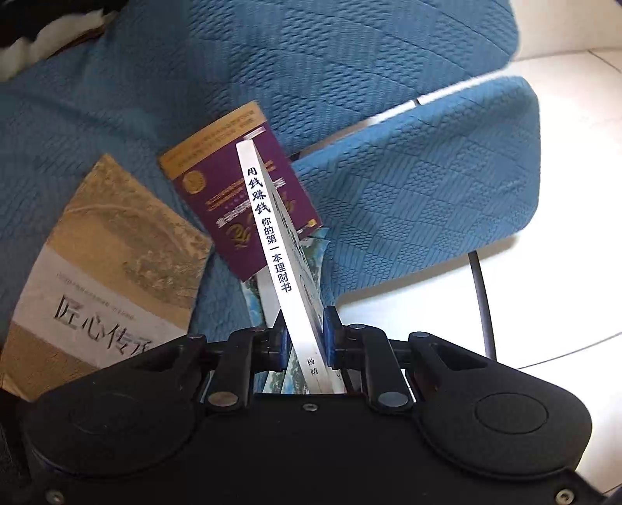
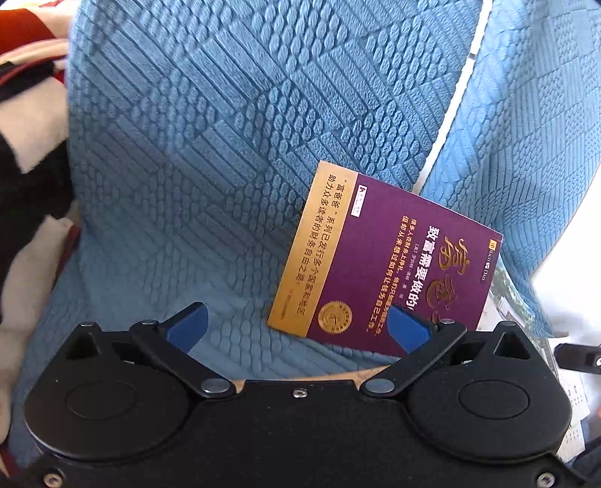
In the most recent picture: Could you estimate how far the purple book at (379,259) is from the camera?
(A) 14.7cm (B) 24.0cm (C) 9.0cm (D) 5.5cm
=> B
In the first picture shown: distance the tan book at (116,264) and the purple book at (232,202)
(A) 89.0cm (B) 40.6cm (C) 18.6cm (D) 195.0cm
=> C
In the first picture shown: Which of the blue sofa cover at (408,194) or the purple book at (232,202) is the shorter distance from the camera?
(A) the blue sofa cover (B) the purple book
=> B
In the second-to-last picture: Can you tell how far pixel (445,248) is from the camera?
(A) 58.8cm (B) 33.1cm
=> A
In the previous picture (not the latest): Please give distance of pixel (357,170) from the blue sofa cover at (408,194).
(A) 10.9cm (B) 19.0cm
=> A
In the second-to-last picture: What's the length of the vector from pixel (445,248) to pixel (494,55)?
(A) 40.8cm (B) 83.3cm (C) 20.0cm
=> A
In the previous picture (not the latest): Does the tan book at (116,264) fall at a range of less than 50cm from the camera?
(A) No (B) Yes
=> B
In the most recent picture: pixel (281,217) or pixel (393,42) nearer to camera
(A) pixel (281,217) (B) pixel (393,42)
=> B
